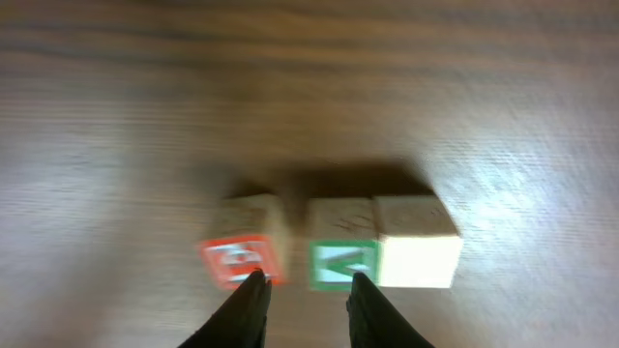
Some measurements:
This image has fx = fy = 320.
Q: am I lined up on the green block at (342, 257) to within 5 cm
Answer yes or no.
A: yes
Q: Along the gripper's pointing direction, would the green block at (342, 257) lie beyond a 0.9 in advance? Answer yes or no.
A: yes
